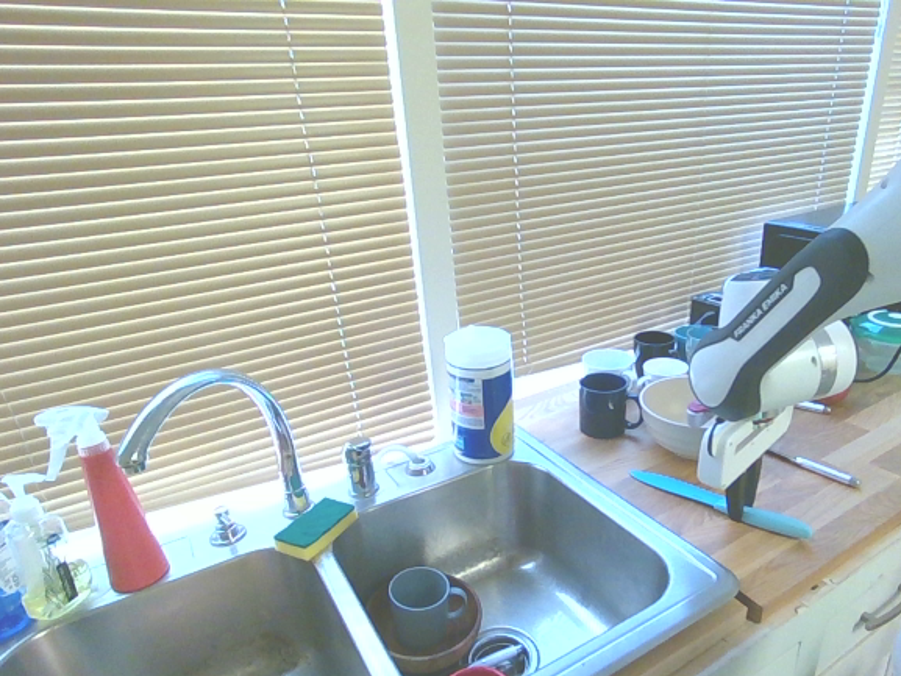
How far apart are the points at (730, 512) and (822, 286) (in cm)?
44.0
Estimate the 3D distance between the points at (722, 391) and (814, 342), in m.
0.111
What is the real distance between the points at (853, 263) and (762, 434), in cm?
37.4
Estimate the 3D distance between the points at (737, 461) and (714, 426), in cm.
7.0
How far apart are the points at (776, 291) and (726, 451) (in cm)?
25.8
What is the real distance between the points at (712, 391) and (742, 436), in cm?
16.2
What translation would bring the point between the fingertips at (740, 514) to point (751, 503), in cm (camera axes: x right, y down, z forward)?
1.4, -1.6, -0.3
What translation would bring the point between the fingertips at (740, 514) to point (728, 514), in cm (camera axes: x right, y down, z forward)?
-2.2, -0.3, -1.3
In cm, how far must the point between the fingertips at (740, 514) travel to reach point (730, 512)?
2.8
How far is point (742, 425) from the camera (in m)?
0.767
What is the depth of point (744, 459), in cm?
79.1
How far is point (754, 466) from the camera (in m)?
0.847
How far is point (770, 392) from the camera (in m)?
0.632
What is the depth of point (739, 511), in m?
0.844
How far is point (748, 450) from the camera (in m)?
0.795
